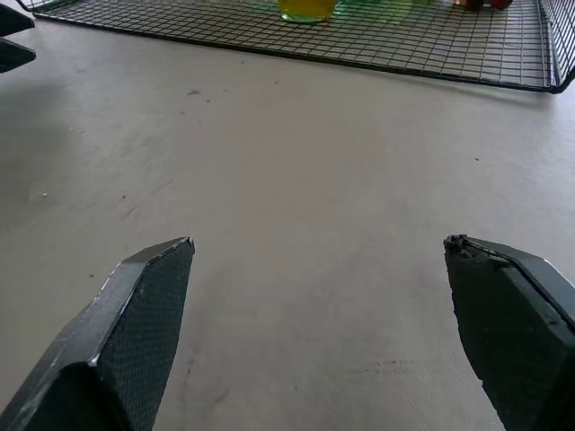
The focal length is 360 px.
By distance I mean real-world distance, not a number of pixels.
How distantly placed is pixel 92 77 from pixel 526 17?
38.3 centimetres

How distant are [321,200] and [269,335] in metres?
0.068

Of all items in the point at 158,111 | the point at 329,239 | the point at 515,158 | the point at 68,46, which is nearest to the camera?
the point at 329,239

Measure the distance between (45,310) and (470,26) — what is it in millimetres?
380

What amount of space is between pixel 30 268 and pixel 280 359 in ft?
0.352

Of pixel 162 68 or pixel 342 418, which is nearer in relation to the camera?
pixel 342 418

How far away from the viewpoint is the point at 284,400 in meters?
0.103

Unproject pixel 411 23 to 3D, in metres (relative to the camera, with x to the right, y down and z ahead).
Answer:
(0.116, -0.179, 0.328)

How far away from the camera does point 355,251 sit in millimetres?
141

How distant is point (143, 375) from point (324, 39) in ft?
1.005

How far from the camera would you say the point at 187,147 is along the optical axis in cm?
19.7

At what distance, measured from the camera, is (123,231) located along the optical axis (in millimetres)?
152

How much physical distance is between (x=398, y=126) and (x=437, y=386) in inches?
5.74

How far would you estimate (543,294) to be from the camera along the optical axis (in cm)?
6.6

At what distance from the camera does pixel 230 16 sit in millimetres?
355

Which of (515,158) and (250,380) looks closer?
(250,380)

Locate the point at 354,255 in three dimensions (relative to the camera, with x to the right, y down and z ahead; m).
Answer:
(0.027, 0.016, 0.140)

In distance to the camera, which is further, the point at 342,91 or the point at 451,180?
the point at 342,91

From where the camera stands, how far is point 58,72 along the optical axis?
0.276 metres

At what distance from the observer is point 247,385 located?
4.19 inches

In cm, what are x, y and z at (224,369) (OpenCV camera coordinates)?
(-1.9, 4.8, 11.0)

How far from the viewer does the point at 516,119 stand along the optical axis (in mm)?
208

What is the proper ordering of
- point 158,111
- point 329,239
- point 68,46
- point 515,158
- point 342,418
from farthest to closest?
point 68,46
point 158,111
point 515,158
point 329,239
point 342,418
